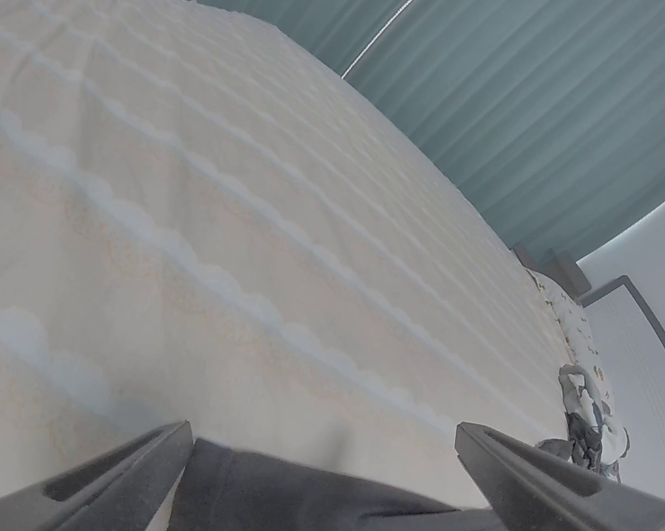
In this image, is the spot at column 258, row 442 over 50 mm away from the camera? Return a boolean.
True
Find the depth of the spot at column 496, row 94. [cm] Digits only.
111.5
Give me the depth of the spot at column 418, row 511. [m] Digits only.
0.125
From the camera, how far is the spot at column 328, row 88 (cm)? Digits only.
63.9
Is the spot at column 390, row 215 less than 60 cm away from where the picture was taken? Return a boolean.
True
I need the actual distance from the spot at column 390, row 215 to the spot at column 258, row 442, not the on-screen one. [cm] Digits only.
31.2
